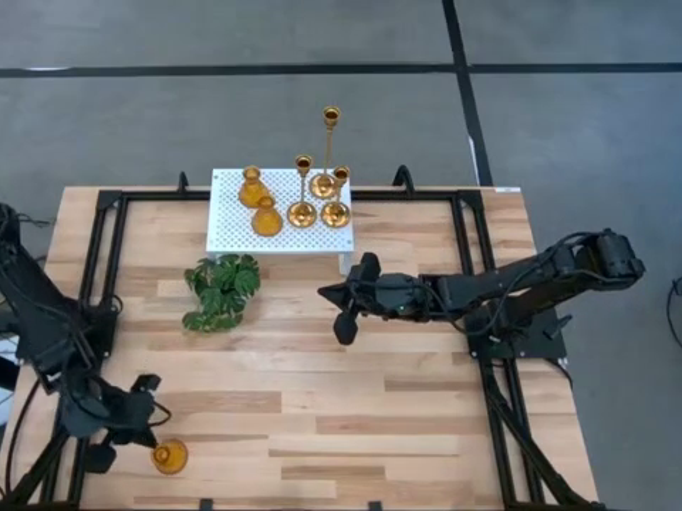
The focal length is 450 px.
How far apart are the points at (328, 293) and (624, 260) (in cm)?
47.7
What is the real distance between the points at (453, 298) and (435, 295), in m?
0.033
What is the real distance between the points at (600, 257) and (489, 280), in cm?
16.0
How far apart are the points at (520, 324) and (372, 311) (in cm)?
30.1
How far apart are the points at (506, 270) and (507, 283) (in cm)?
2.1
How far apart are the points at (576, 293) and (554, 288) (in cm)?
3.2
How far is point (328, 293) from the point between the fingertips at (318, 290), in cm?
3.2
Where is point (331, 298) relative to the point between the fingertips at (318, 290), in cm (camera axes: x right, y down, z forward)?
2.4, 1.5, -2.0
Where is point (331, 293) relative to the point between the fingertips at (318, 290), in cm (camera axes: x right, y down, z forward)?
2.3, 0.3, -3.0
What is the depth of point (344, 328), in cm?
80.8
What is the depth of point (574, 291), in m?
0.762
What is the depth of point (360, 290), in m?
0.793
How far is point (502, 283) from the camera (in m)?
0.728
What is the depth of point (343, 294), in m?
0.855
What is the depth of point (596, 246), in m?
0.699
